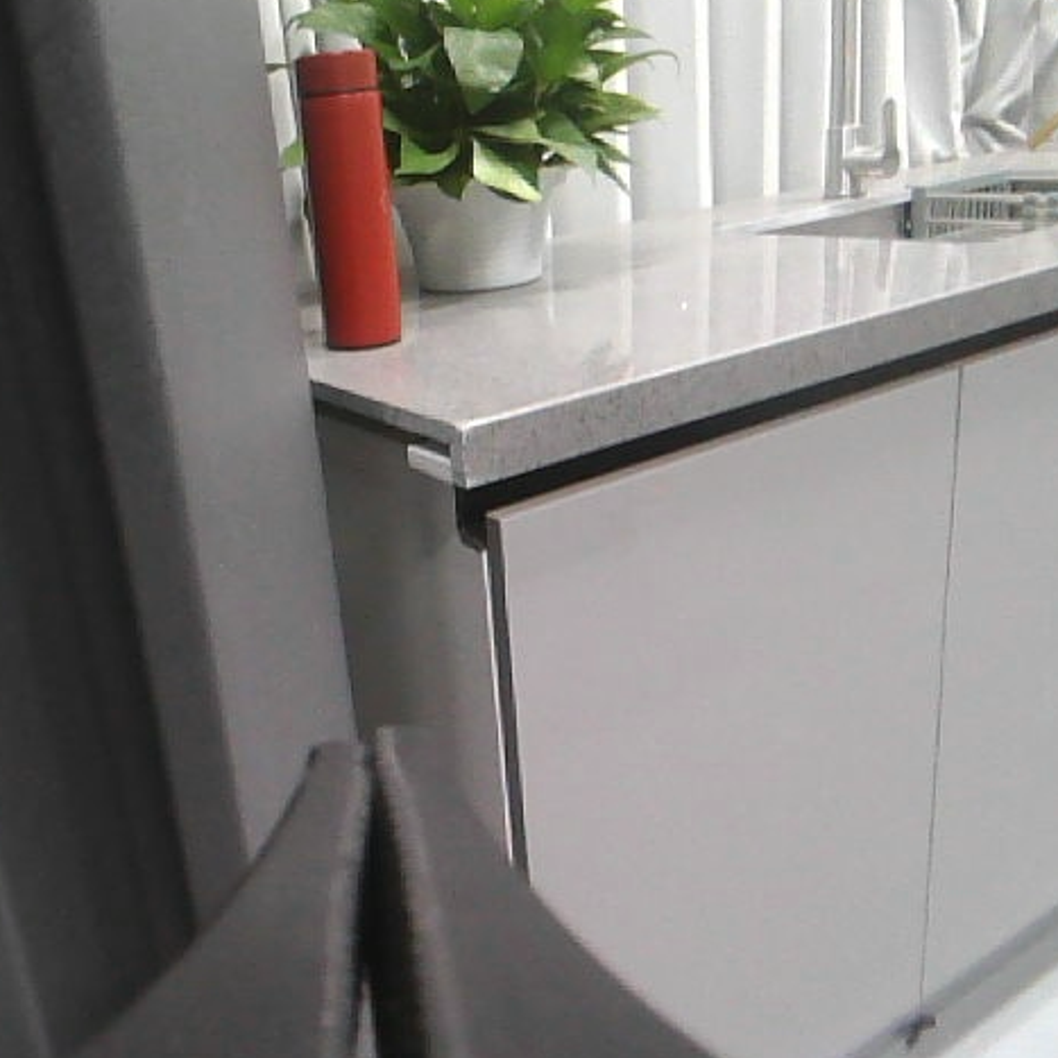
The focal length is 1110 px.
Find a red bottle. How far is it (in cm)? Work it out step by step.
Pixel: (350, 200)
Edge pixels: (310, 202), (391, 194)
Size in pixels = sqrt((391 - 310)**2 + (202 - 194)**2) = 81 px
Actual size ~ 7.2 cm
Depth = focal length * actual size / size in pixels = 1110 * 7.2 / 81 = 98.7 cm
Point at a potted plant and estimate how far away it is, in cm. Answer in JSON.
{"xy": [479, 118], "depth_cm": 110.7}
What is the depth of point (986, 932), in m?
1.35
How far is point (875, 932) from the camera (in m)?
1.22
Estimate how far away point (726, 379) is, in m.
0.82
